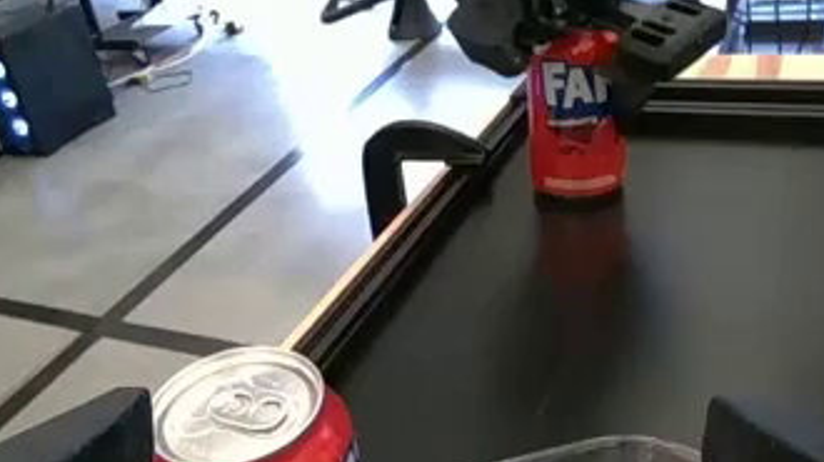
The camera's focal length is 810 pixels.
1. the red can near (575, 113) how wide
Give it in cm. Number only.
5.7
2. Camera distance of the red can near (575, 113) (cm)? Number only.
53.1
